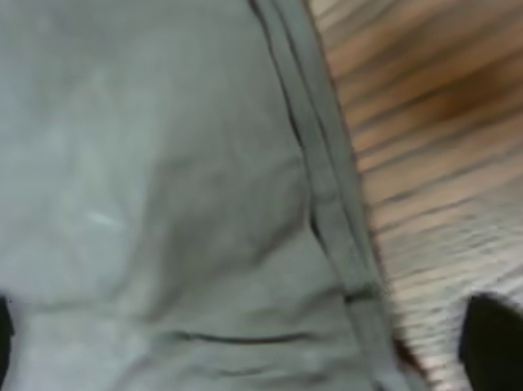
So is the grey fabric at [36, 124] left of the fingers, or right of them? left
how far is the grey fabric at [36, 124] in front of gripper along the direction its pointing 8.5cm
